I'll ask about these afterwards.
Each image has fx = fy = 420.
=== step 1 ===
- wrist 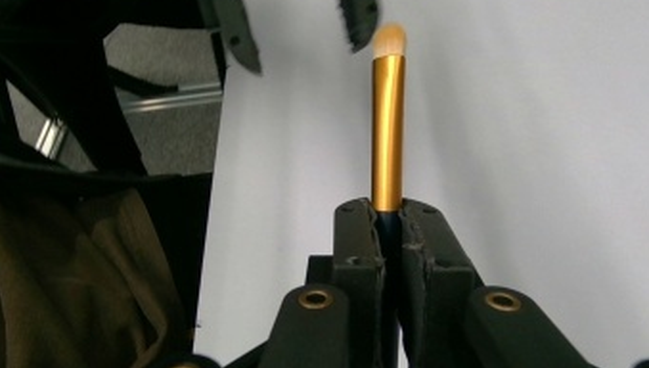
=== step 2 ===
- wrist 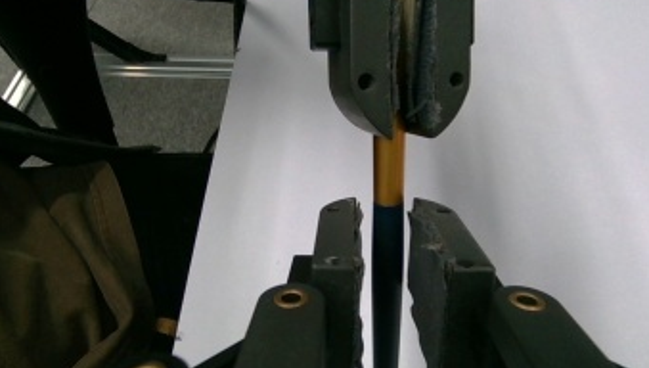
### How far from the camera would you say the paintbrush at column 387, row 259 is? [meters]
0.092 m.

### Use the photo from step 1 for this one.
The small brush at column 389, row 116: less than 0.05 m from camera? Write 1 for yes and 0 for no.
0

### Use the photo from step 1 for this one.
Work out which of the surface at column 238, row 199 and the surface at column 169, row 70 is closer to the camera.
It looks like the surface at column 238, row 199 is nearer.

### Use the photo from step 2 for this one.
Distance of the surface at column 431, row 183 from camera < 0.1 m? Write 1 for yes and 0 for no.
0

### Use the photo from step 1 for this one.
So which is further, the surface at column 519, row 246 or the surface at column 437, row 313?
The surface at column 519, row 246, by depth.

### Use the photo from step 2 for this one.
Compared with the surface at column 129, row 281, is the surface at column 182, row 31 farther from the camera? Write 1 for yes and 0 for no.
1

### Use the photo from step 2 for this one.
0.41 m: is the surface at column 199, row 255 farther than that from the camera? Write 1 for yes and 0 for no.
0

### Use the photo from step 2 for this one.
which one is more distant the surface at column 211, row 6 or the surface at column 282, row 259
The surface at column 211, row 6, I'd say.

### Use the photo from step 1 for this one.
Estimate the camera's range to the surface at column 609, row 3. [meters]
Depth: 0.313 m.

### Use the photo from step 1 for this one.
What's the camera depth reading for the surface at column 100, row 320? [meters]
Close to 0.295 m.

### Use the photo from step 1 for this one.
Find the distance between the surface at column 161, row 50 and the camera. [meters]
Close to 1.446 m.

